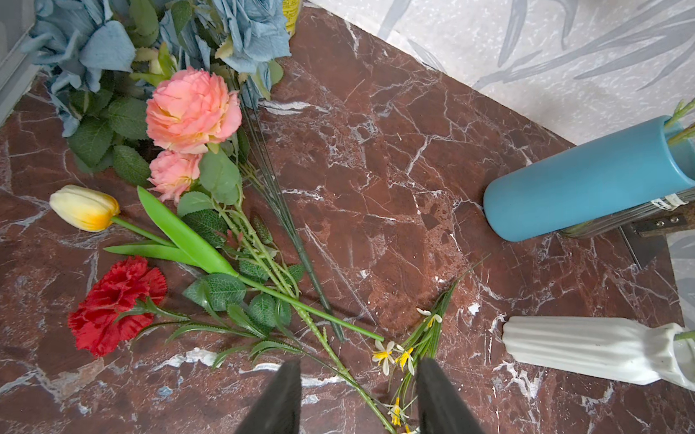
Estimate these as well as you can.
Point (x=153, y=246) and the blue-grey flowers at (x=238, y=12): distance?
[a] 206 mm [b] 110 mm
a
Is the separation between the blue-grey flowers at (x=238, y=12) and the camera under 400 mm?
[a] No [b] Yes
b
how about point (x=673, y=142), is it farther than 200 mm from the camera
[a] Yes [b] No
a
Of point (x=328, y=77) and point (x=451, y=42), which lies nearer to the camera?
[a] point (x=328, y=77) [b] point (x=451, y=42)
a
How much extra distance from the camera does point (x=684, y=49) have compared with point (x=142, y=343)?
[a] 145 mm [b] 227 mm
a
